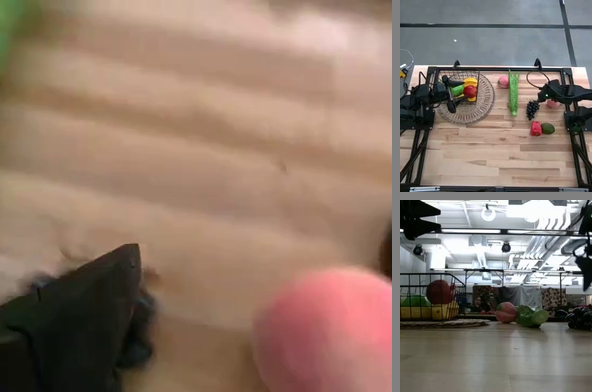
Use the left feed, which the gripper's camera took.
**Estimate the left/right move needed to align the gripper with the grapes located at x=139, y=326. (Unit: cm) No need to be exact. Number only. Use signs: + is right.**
-7

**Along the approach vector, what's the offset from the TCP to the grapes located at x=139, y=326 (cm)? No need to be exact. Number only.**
6

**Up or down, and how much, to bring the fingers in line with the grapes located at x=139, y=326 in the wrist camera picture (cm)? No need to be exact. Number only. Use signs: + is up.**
-8

